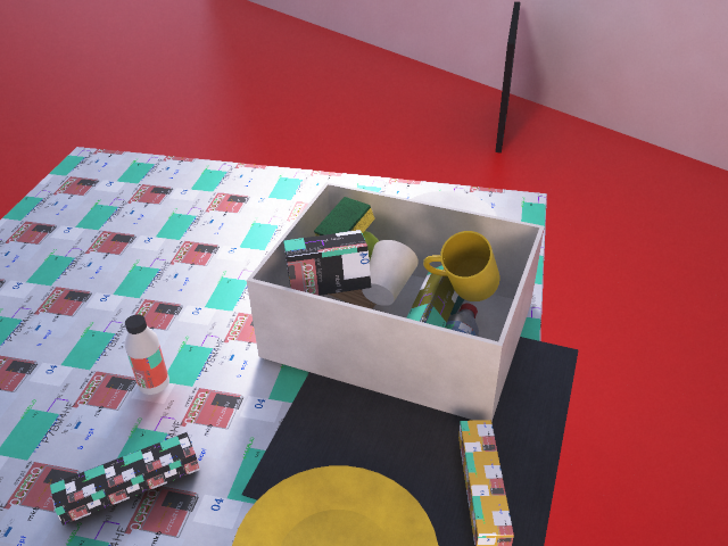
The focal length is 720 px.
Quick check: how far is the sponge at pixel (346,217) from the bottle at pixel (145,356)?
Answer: 40.2 centimetres
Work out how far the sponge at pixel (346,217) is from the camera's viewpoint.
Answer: 123.0 centimetres
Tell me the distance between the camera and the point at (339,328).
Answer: 108.7 centimetres
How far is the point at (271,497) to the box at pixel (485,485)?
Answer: 29.0 centimetres
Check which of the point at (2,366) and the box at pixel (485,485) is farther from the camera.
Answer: the point at (2,366)
